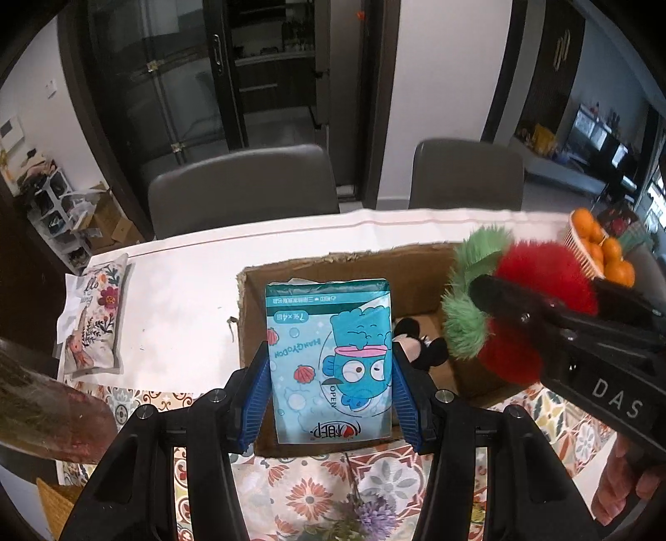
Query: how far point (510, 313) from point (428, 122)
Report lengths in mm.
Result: Roughly 1331 mm.
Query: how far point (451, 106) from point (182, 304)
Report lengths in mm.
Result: Roughly 1386 mm.
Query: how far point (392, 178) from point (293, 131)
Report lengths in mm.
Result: Roughly 1288 mm.
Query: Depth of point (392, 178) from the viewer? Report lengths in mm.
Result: Approximately 1345 mm.
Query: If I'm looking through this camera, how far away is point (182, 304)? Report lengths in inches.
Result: That's 13.9 in.
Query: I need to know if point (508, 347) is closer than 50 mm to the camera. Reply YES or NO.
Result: NO.
